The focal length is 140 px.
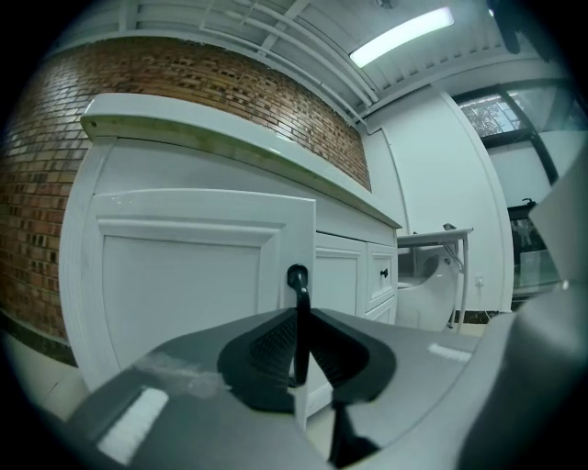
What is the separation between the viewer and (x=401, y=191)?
1.235 metres

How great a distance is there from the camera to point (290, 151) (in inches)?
8.44

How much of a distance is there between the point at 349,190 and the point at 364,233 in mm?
156

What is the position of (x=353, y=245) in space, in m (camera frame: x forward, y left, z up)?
(0.349, -0.149, -0.021)

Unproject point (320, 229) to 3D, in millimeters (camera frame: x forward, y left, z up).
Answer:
(285, -49, 16)

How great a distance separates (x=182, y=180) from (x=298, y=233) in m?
0.172

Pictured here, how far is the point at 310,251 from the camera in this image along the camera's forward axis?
123mm

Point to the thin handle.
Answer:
[299,303]

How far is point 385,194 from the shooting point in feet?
4.570

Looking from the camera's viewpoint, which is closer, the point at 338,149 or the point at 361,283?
the point at 361,283

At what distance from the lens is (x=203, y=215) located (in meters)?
0.113

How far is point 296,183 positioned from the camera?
0.871 feet

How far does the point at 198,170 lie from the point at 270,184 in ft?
0.379

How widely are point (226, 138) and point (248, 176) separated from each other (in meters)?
0.067

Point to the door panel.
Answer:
(183, 294)

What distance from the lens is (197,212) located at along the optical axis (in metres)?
0.112

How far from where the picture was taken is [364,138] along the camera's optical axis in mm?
1598

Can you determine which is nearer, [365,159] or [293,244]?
[293,244]

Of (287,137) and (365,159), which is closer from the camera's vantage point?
(287,137)
